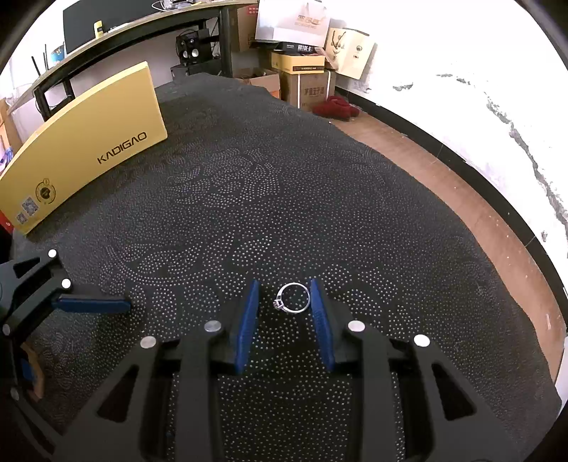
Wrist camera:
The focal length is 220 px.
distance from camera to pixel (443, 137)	92.2 centimetres.
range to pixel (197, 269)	13.5 centimetres.
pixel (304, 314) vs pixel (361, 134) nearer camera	Pixel (304, 314).
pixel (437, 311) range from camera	11.5 centimetres.
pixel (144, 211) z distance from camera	16.5 centimetres.
